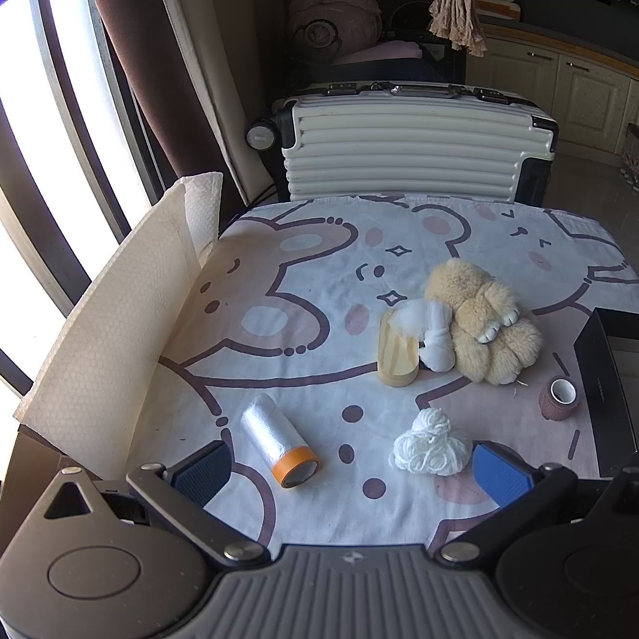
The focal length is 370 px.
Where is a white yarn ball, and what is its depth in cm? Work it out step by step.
Pixel: (429, 445)
Opposite edges: (412, 473), (452, 427)
Span in the image = sqrt((452 - 412)**2 + (473 - 427)**2) = 61 px
Physical span ~ 5.2 cm
Depth = focal length * physical span / span in the image = 370 * 5.2 / 61 = 31.5 cm
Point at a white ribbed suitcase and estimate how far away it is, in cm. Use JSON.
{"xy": [417, 148], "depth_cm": 53.2}
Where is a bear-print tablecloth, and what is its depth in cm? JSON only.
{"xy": [304, 275], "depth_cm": 50.4}
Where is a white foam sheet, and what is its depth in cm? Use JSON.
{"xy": [122, 325], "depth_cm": 35.7}
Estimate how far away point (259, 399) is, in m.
0.35
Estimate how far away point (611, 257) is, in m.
0.51
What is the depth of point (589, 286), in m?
0.46
